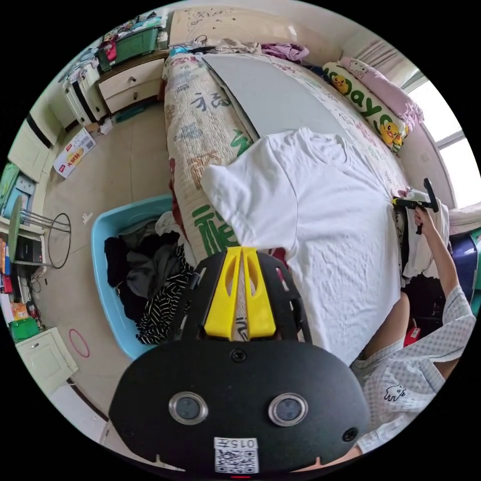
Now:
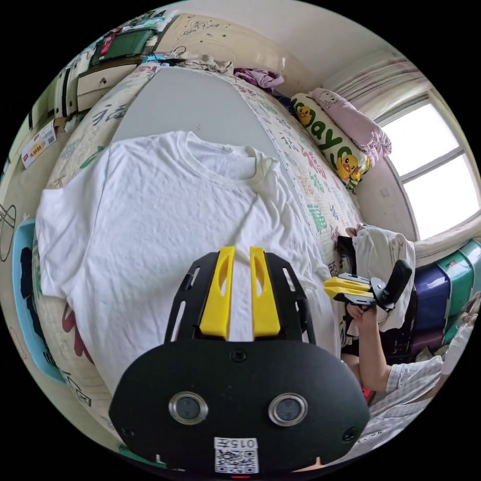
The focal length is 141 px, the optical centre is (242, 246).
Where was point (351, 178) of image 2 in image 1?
[395, 143]
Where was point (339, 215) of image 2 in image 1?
[391, 179]
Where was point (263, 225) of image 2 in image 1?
[360, 191]
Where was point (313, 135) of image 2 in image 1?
[354, 102]
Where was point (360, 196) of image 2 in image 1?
[403, 159]
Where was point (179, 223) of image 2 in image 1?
[331, 191]
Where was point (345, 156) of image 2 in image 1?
[387, 124]
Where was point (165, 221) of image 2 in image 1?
[325, 190]
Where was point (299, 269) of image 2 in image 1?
[378, 219]
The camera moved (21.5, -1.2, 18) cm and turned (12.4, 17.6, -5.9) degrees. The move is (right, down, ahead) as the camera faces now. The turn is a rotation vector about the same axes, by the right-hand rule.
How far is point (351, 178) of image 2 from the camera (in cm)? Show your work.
Same point in image 1: (395, 143)
Lens distortion: too large to triangulate
Estimated depth: about 92.9 cm
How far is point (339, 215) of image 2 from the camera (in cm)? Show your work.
Same point in image 1: (391, 179)
Lens distortion: too large to triangulate
Estimated depth: about 59.9 cm
